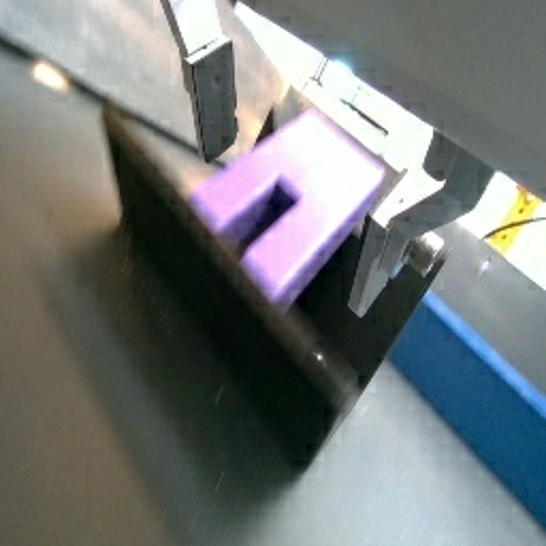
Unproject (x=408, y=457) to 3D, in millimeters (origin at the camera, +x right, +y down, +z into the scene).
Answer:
(76, 74, 176)

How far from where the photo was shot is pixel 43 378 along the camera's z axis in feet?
0.262

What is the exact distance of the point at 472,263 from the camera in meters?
0.535

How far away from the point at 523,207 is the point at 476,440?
458 millimetres

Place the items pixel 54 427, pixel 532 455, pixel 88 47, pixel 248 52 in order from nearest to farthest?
pixel 54 427 → pixel 532 455 → pixel 88 47 → pixel 248 52

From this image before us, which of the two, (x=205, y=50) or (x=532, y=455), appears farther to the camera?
(x=532, y=455)

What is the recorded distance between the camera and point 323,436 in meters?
0.098

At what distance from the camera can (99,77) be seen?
0.915ft

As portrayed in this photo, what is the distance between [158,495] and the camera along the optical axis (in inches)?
3.04

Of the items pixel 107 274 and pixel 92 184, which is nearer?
pixel 107 274

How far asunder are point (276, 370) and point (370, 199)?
3.87 inches

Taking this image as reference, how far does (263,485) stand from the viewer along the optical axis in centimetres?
10.0

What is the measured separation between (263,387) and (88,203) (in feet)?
0.345

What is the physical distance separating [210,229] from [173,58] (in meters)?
0.321

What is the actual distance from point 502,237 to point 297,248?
58.9 cm

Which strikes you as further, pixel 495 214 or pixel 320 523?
pixel 495 214

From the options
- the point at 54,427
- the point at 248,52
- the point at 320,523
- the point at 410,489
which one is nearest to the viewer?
the point at 54,427

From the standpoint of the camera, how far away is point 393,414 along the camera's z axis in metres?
0.207

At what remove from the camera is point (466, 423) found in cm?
25.7

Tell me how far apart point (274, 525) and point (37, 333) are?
0.075 m

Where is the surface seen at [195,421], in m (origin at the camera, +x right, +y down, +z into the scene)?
(-0.022, 0.034, 0.101)

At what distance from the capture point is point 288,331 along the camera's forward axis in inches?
3.51

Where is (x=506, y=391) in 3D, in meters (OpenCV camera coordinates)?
(0.178, 0.066, 0.245)
